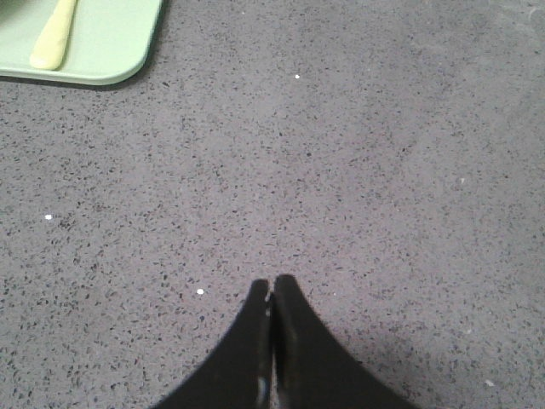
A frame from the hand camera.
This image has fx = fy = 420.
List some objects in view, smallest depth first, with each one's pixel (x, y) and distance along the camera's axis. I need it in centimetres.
- yellow handled utensil: [48, 53], 32.5 cm
- light green cutting board: [109, 40], 34.3 cm

